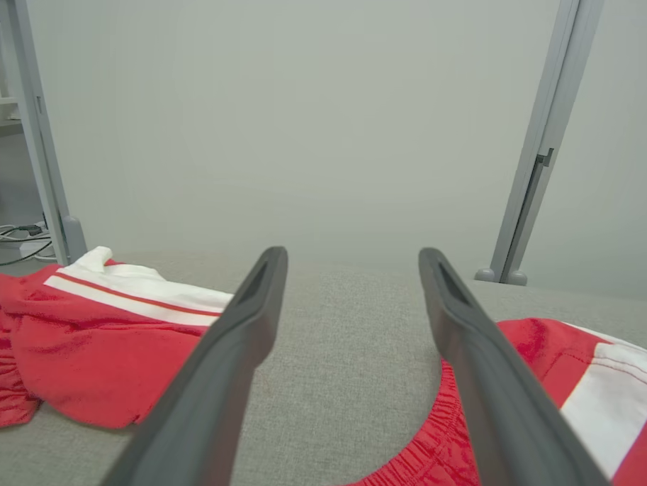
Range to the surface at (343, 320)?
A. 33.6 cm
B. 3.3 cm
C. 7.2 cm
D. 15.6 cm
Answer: A.
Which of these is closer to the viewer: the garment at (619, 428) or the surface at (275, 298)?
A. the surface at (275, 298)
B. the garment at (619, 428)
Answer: A.
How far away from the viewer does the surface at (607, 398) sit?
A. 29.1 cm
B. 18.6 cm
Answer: B.
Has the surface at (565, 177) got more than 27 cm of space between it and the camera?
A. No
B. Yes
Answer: B.
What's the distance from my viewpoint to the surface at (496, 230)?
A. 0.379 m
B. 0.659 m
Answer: B.
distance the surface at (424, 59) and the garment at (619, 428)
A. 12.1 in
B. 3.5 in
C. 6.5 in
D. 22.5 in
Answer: D.
